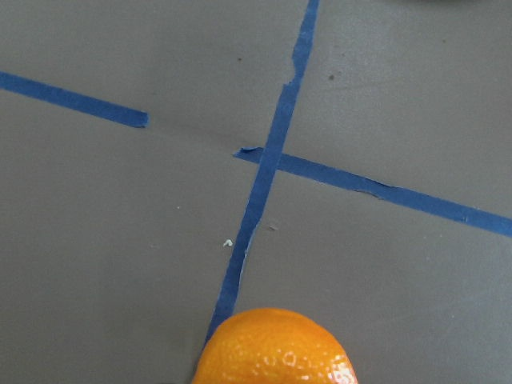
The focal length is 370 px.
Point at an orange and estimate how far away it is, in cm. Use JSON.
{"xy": [264, 346], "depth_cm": 14.8}
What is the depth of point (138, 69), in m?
0.214
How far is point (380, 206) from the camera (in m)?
0.205
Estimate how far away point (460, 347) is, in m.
0.195
